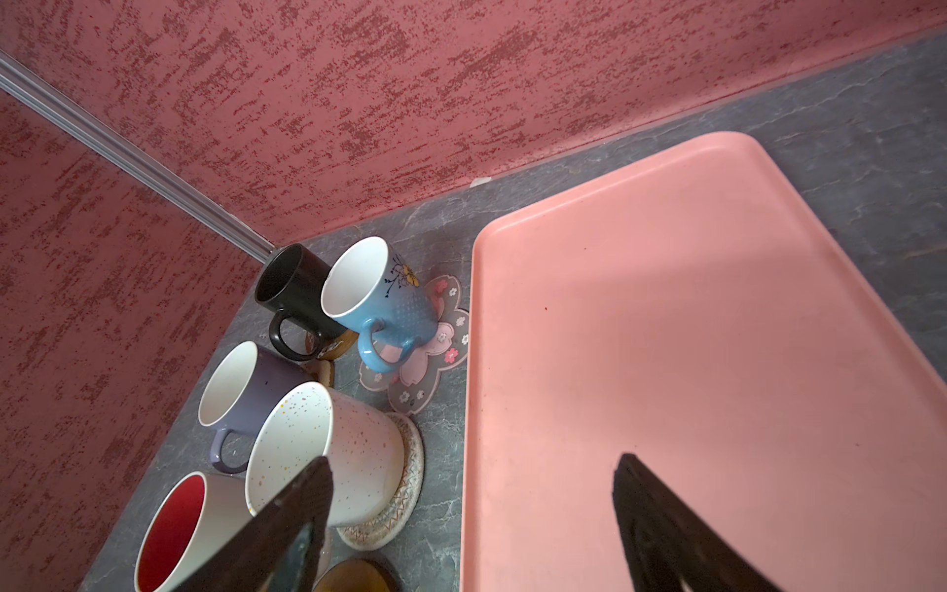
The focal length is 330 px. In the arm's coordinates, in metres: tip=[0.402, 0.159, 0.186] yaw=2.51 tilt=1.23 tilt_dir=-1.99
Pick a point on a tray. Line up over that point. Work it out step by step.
Tray: at (682, 329)
Going straight down, the gripper lands at: (605, 534)
Offset right in the picture ≈ 0.086 m
Offset up in the picture ≈ 0.110 m
Picture right, in the arm's axes = (cos(yaw), sin(yaw)) = (cos(2.51), sin(2.51)) = (-0.807, 0.590)
Picture up, in the arm's axes = (-sin(yaw), cos(yaw)) = (-0.590, -0.807)
Move = offset right * picture right + offset up * picture up = 0.086 * (-0.807, 0.590) + 0.110 * (-0.590, -0.807) = (-0.134, -0.038) m
Goal = tip + move = (0.402, 0.159) + (-0.134, -0.038) = (0.268, 0.121) m
Length of the move = sqrt((-0.134)^2 + (-0.038)^2) = 0.139 m
Already lined up (within 0.02 m)? 0.139 >= 0.02, so no
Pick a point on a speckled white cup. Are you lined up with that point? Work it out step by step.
Speckled white cup: at (317, 424)
Going straight down, the gripper lands at: (605, 534)
Offset right in the picture ≈ -0.216 m
Offset up in the picture ≈ 0.085 m
Picture right, in the arm's axes = (cos(yaw), sin(yaw)) = (cos(2.51), sin(2.51)) = (-0.807, 0.590)
Picture up, in the arm's axes = (-sin(yaw), cos(yaw)) = (-0.590, -0.807)
Move = offset right * picture right + offset up * picture up = -0.216 * (-0.807, 0.590) + 0.085 * (-0.590, -0.807) = (0.124, -0.196) m
Goal = tip + move = (0.402, 0.159) + (0.124, -0.196) = (0.526, -0.037) m
Length of the move = sqrt(0.124^2 + (-0.196)^2) = 0.232 m
Lined up (within 0.02 m)? 0.232 >= 0.02, so no
